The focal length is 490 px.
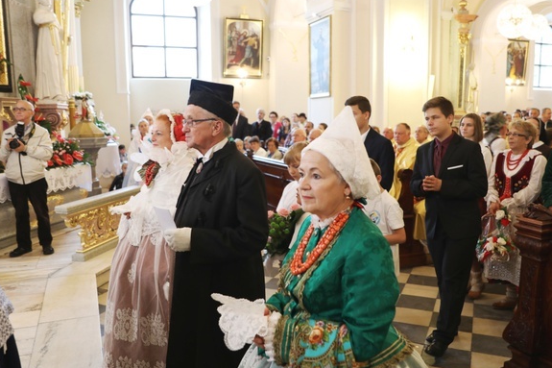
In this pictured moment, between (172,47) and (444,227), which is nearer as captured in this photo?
(444,227)

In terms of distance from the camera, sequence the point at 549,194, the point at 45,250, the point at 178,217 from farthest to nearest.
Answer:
1. the point at 45,250
2. the point at 549,194
3. the point at 178,217

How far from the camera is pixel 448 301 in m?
3.29

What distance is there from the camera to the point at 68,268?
4.71 metres

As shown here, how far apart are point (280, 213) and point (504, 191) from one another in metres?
2.40

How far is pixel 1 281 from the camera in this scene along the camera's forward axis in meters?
4.39

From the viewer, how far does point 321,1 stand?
417 inches

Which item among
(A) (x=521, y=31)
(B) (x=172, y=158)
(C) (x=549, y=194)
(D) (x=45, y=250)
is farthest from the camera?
(A) (x=521, y=31)

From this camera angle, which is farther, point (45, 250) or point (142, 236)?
point (45, 250)

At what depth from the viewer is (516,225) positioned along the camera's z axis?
2988mm

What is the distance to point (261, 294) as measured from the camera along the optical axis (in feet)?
8.51

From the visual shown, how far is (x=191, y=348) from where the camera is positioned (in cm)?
248

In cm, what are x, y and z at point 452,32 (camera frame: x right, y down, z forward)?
(390, -335, 1077)

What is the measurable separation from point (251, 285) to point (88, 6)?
14.4 metres

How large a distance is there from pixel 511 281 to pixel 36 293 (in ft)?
13.2

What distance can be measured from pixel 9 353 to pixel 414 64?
393 inches

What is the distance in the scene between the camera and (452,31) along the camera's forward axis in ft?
35.3

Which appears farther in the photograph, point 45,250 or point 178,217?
point 45,250

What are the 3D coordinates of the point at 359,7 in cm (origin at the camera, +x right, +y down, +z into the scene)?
(178, -377, 1042)

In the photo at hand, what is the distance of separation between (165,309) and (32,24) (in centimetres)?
650

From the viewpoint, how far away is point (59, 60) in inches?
300

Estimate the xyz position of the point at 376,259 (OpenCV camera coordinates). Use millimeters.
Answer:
(311, 234, 1498)

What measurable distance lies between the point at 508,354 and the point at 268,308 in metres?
2.57
